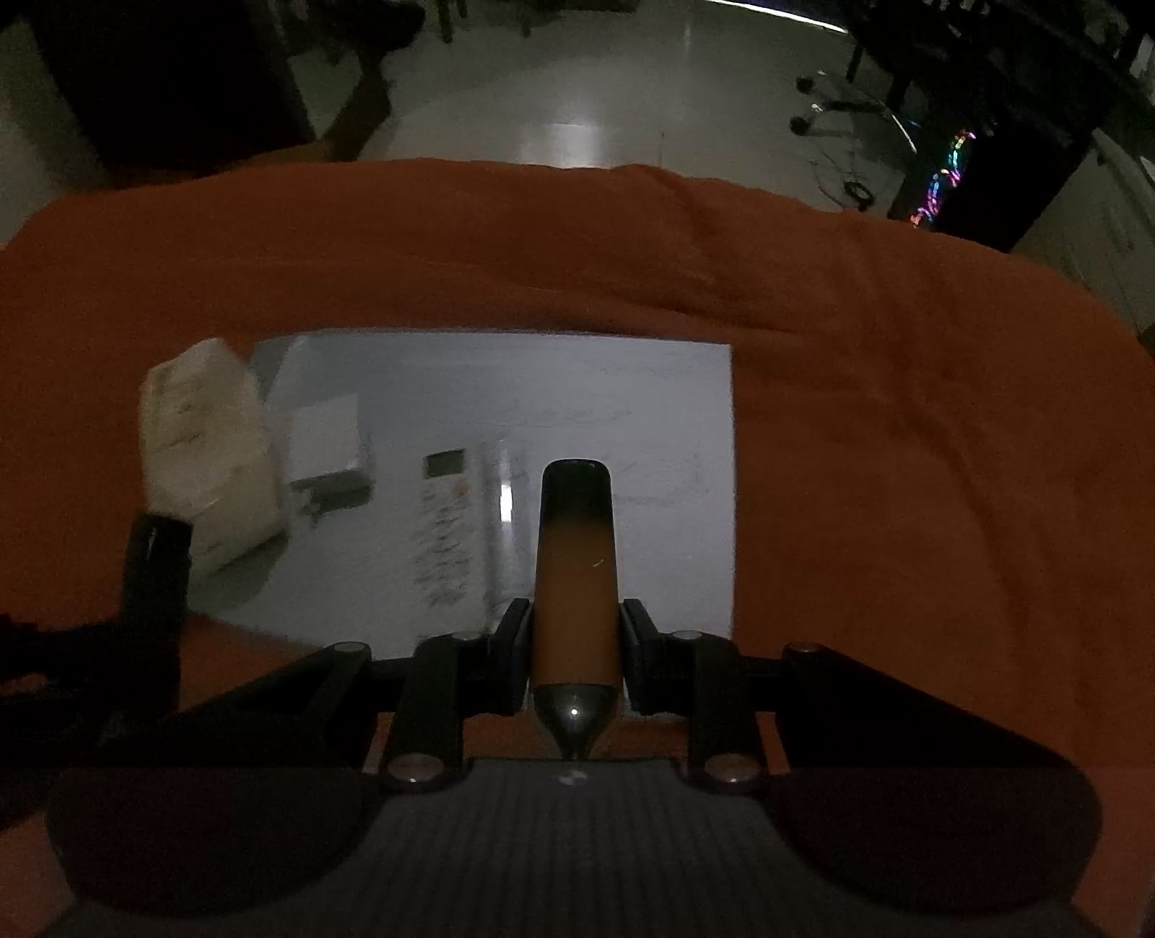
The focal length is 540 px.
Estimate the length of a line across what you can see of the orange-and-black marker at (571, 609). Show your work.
Physical size ≈ 2.1 cm
Endpoints: (533, 609), (618, 609)
Size in pixels = 618 - 533 = 85 px
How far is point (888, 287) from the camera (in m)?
0.43
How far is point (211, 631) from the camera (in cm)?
32.7
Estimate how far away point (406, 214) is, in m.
0.47
